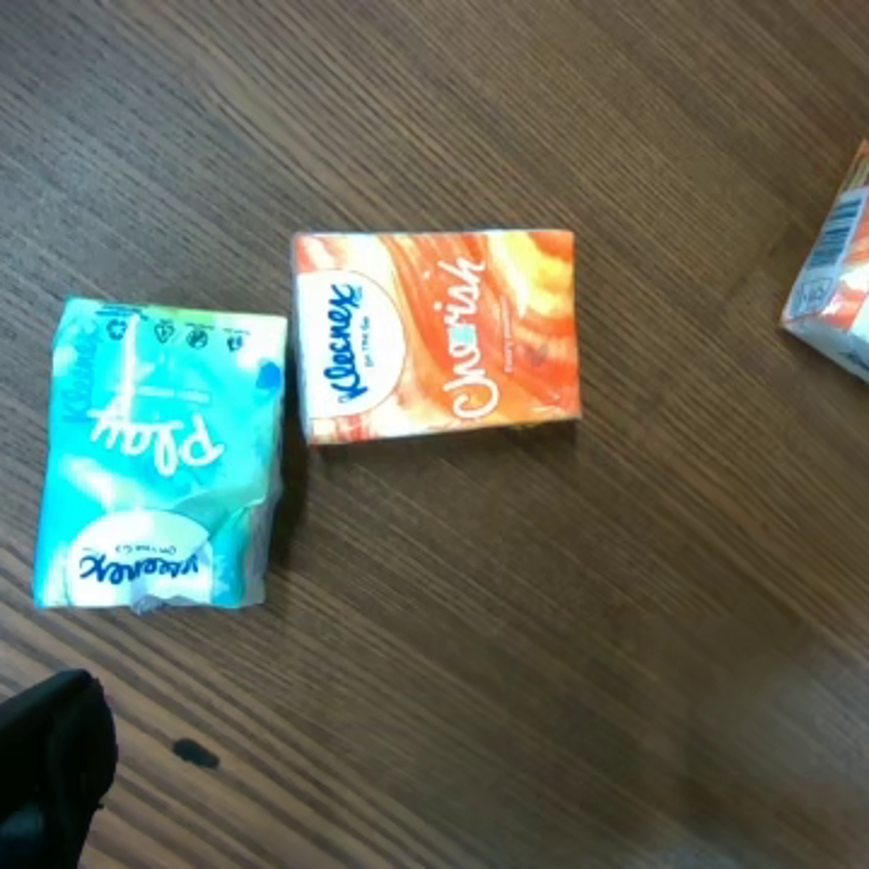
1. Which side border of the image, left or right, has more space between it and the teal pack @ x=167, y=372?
right
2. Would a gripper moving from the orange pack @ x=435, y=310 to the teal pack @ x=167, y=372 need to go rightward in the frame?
no
